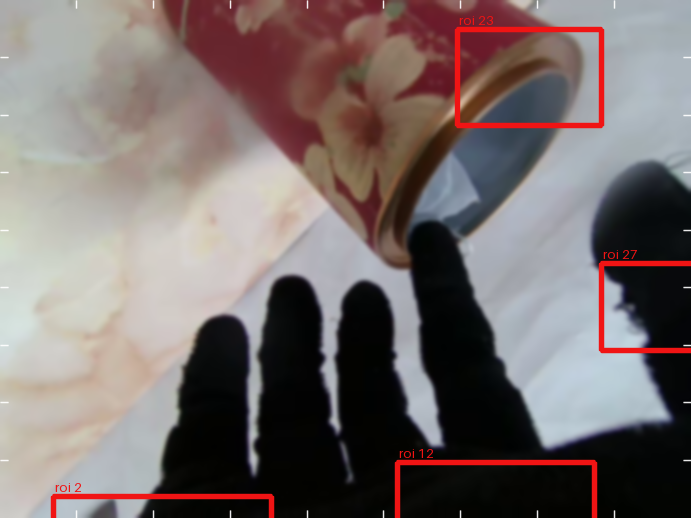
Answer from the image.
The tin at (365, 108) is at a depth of 120 millimeters.
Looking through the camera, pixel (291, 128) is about 145 millimeters away.
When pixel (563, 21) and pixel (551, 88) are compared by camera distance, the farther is pixel (563, 21).
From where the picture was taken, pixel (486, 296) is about 312 millimeters away.
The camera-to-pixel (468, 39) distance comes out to 105 millimeters.
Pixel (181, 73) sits 226 millimeters from the camera.
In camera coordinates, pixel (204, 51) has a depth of 177 millimeters.
